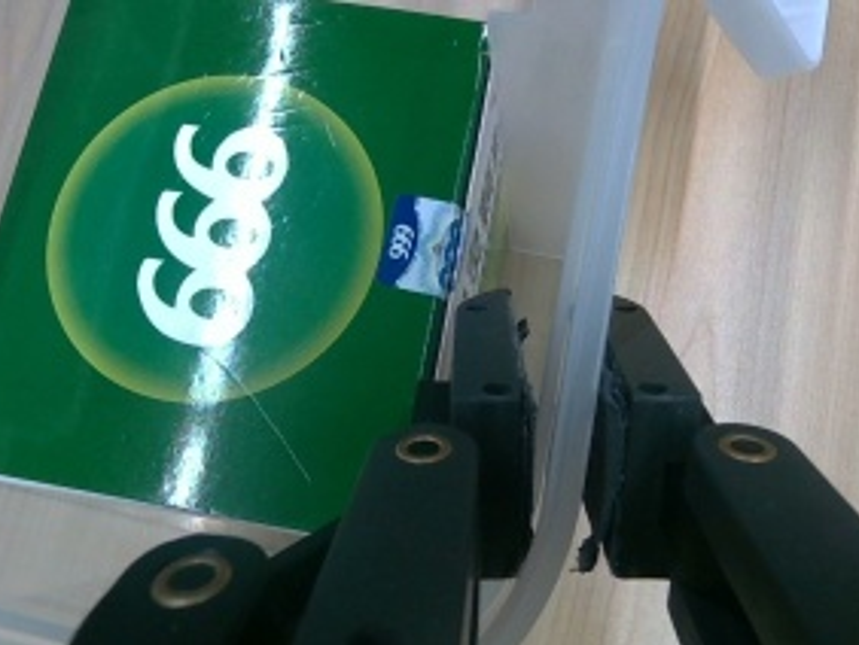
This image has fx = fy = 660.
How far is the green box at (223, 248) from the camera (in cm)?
10.6
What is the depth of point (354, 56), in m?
0.109
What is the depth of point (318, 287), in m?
0.102
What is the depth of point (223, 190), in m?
0.105
